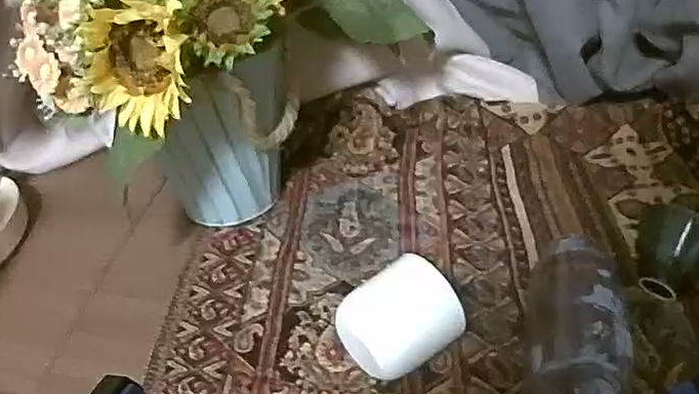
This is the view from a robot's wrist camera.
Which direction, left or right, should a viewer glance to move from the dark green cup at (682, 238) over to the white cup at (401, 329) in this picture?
Left
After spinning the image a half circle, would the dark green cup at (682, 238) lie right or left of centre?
Left
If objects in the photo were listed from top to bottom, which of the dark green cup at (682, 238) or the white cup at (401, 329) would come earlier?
The dark green cup
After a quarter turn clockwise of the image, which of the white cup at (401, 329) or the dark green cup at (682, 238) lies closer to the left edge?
The white cup
